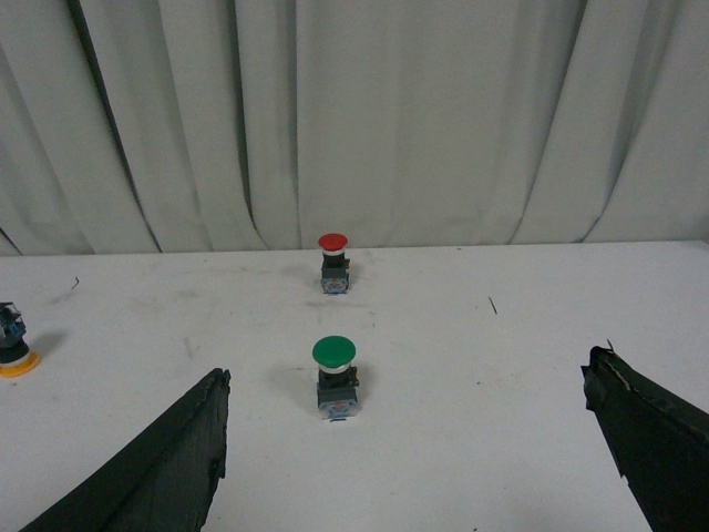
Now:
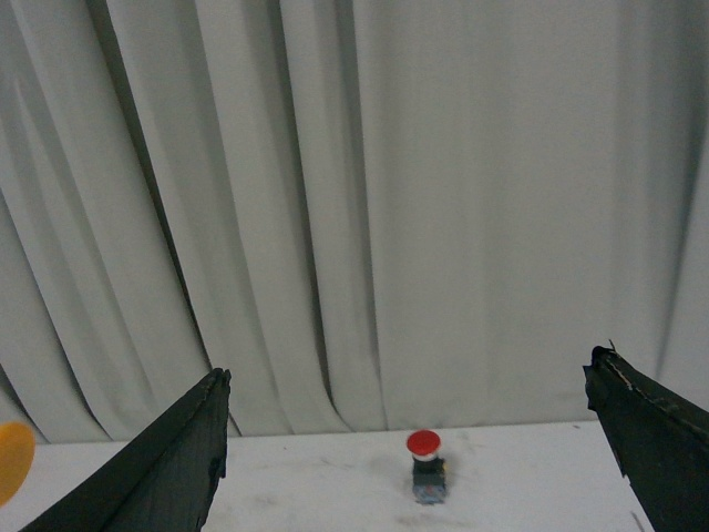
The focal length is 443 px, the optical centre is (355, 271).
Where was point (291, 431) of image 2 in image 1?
[212, 248]
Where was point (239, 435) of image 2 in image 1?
[160, 251]
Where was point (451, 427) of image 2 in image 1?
[357, 247]
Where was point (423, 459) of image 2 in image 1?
[332, 254]
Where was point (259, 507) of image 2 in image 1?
[183, 299]
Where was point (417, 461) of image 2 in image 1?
[326, 257]
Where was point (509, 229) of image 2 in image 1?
[423, 56]
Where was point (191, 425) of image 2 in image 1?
on the gripper
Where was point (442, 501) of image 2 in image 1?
[345, 292]
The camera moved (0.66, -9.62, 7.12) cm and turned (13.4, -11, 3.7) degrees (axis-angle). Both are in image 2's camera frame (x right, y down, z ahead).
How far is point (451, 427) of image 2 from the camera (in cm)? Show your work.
In image 1: (357, 247)
Lens distortion: small
With the camera's turn undone = (357, 247) rotated by (-13.4, 11, -3.7) degrees = (446, 349)
Parallax in y = 349 - 427 = -78 px
Pixels from centre = 349 - 271 = 78 px
Depth = (focal length · move down - pixels from centre · move ahead) / parallax = (443 · (-9.62) - 78 · 7.12) / (-78) = (-4261.66 - 555.36) / (-78) = -4817.02 / (-78) = 61.8 cm
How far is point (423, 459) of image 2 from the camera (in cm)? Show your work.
In image 1: (332, 254)
Lens distortion: small
With the camera's turn undone = (332, 254) rotated by (-13.4, 11, -3.7) degrees = (421, 358)
Parallax in y = 358 - 459 = -101 px
Pixels from centre = 358 - 271 = 87 px
Depth = (focal length · move down - pixels from centre · move ahead) / parallax = (443 · (-9.62) - 87 · 7.12) / (-101) = (-4261.66 - 619.44) / (-101) = -4881.1 / (-101) = 48.3 cm
